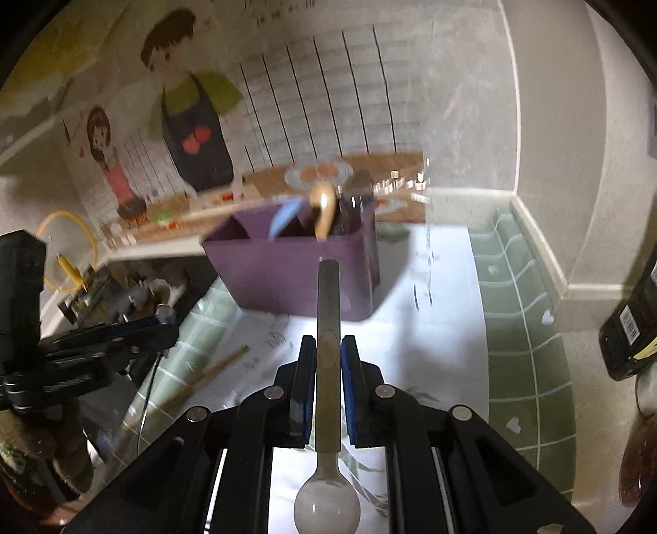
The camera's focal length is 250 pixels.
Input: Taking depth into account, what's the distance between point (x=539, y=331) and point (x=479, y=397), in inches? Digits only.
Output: 3.6
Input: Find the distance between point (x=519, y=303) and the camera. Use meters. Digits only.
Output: 0.219
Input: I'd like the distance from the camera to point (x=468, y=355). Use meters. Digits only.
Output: 0.205
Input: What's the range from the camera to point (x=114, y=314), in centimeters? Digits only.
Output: 33.8
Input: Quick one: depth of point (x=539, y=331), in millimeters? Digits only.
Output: 178
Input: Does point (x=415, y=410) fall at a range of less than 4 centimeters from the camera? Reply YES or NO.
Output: NO
